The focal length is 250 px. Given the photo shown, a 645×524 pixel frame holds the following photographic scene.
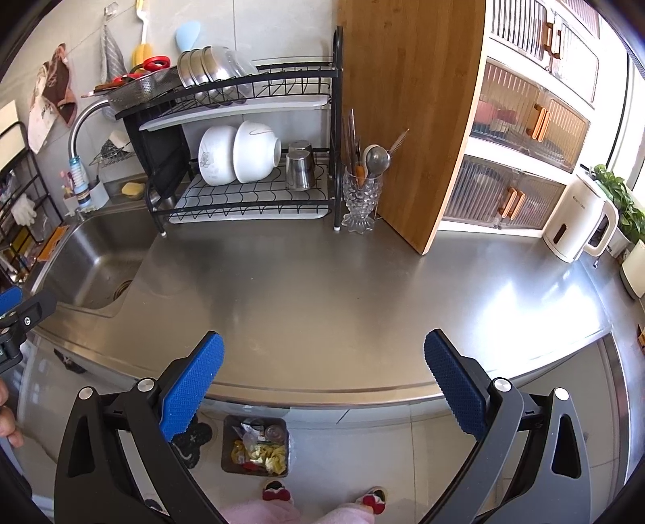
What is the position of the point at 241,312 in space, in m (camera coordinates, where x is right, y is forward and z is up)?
(-0.128, 0.377, -0.076)

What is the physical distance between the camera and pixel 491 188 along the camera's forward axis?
418mm

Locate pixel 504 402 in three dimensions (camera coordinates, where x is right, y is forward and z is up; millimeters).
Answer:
(57, 52, -43)

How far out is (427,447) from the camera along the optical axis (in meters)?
0.809

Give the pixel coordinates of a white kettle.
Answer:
(577, 222)

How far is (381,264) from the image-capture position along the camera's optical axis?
0.447 metres

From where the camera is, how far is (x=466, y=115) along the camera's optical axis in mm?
250

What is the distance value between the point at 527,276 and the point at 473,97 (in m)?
0.422

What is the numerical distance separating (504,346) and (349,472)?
2.846ft

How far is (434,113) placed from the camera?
29.5 centimetres

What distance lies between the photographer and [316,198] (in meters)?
0.513

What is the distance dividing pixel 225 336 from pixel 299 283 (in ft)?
0.495

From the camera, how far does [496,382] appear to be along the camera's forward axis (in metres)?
0.062

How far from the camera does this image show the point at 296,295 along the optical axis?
1.317 feet

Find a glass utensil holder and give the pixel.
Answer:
(361, 202)

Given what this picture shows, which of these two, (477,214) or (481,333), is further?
(477,214)

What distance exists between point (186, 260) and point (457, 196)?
57.1cm

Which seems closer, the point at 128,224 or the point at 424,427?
the point at 128,224

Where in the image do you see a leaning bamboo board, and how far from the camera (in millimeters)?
[415, 121], 333 millimeters

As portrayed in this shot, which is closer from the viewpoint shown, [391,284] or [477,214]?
[391,284]
